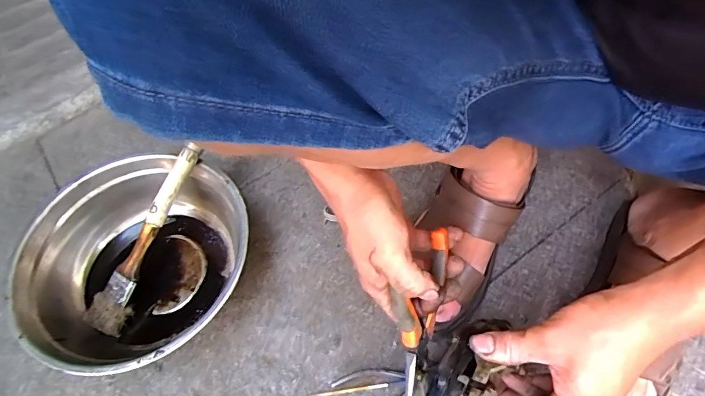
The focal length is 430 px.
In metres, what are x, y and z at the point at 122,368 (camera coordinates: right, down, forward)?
(-0.215, 0.159, 0.402)

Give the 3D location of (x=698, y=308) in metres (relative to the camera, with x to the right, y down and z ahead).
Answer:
(0.203, 0.065, 0.247)

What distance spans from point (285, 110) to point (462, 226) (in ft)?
1.088

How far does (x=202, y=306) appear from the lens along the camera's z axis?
500mm

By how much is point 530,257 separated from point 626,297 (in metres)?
0.217

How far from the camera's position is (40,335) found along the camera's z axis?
1.421 ft

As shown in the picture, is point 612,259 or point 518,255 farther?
point 518,255

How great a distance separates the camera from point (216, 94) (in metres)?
0.148

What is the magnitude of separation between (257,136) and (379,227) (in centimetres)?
16.5

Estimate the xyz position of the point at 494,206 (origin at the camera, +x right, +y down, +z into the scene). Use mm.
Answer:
(146, 9, 442)

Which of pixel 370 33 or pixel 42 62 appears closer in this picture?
pixel 370 33

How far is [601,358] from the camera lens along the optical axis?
0.278 metres

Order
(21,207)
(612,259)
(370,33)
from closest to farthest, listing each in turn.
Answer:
(370,33) → (612,259) → (21,207)

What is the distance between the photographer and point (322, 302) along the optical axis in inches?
19.43

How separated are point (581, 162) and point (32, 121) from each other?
77.6 cm

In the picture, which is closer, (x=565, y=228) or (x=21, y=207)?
(x=565, y=228)

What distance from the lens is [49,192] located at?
600 millimetres

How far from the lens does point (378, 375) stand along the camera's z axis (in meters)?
0.440

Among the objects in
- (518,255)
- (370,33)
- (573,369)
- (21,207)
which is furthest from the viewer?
(21,207)

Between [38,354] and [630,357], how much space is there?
1.626 ft

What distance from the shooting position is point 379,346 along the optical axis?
18.32 inches

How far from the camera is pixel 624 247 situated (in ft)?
1.398

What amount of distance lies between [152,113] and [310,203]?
0.419 m
